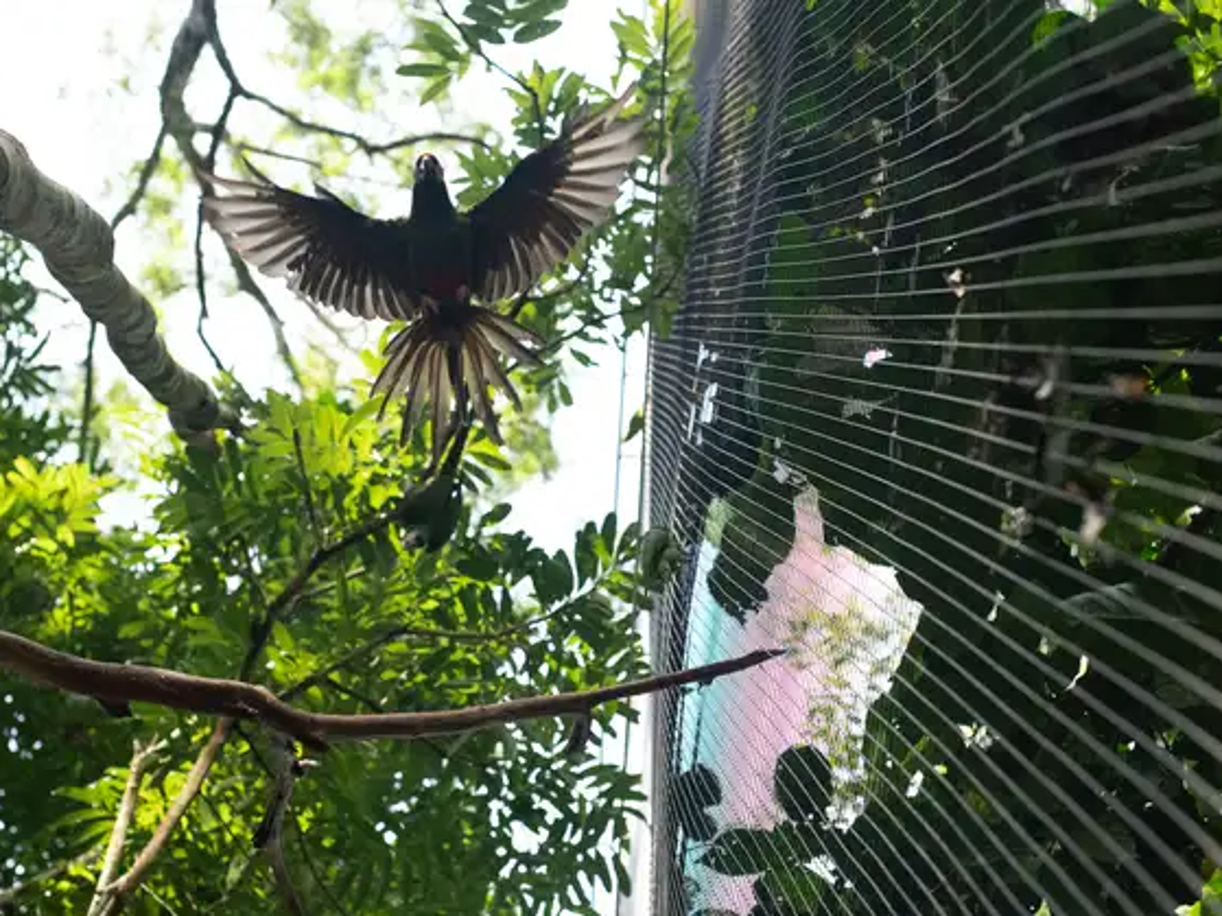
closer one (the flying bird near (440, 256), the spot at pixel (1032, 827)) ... spot at pixel (1032, 827)
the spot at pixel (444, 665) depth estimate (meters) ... 1.392
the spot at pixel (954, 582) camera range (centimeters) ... 86.0
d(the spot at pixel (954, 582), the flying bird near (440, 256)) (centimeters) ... 72.2
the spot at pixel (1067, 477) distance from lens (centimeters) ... 79.3
